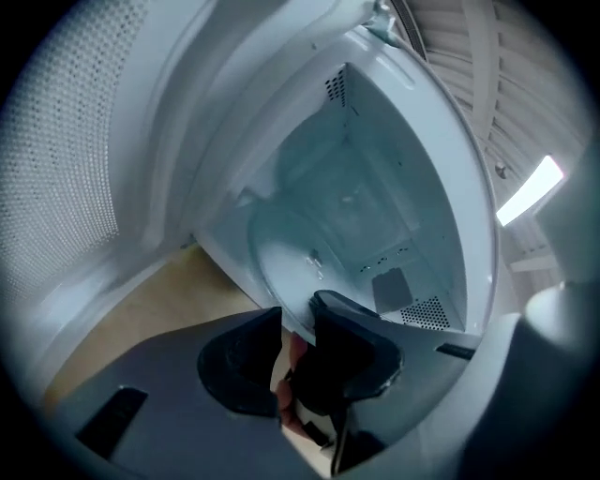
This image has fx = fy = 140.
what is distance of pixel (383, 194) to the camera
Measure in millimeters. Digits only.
288
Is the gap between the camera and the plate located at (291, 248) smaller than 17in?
Yes
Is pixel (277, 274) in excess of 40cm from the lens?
No
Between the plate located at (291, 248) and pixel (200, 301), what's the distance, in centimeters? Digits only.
15.2
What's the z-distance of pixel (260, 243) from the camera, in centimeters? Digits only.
18.9
